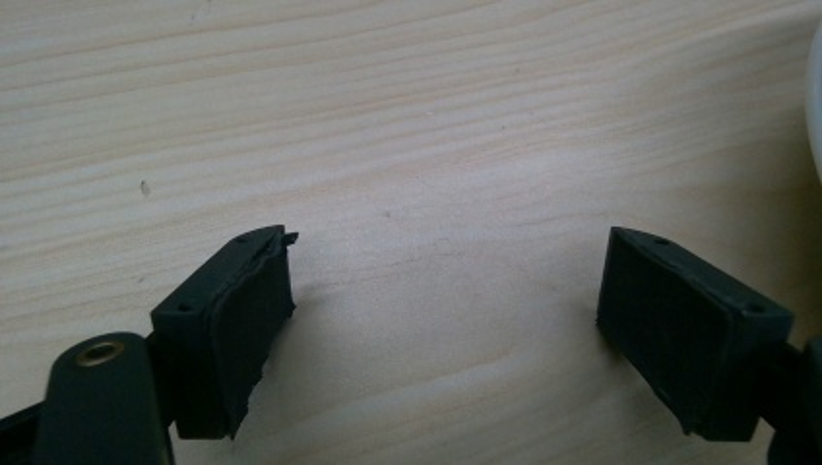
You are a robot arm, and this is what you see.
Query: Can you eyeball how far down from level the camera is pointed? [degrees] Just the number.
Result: 61
